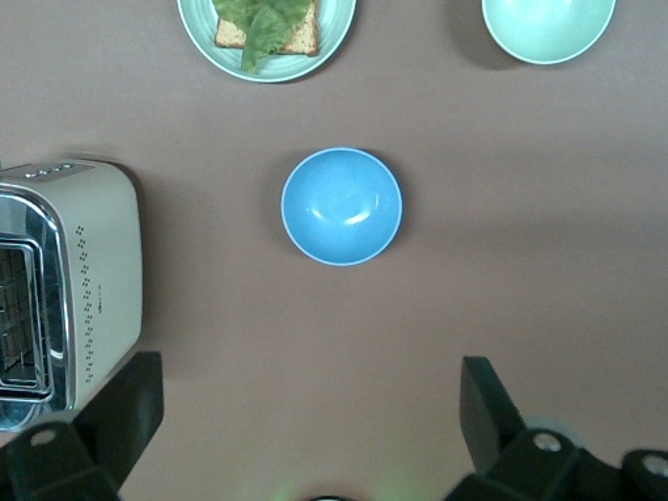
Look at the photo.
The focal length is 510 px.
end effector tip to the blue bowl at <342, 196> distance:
44.6 cm
